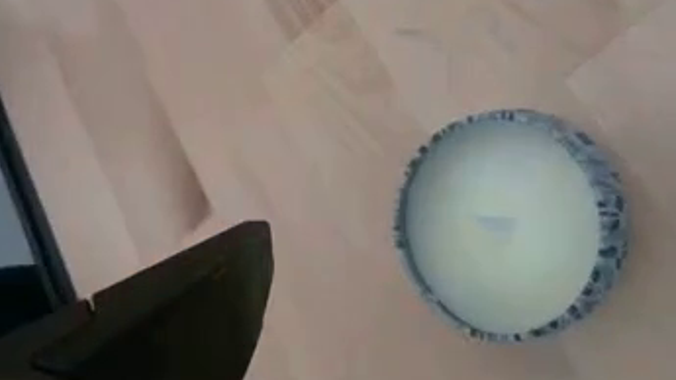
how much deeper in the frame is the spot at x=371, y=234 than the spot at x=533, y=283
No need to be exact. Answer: Roughly 0.07 m.
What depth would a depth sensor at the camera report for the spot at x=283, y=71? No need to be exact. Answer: Roughly 0.25 m.
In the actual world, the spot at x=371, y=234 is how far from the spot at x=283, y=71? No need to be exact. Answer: Roughly 0.07 m.
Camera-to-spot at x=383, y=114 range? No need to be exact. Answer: Roughly 0.22 m.
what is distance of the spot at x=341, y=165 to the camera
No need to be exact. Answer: Roughly 0.23 m.
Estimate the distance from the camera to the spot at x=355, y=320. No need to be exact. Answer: Roughly 0.23 m.
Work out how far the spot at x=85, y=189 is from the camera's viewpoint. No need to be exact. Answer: Roughly 0.32 m.
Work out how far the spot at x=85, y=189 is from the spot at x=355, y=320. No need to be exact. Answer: Roughly 0.16 m.
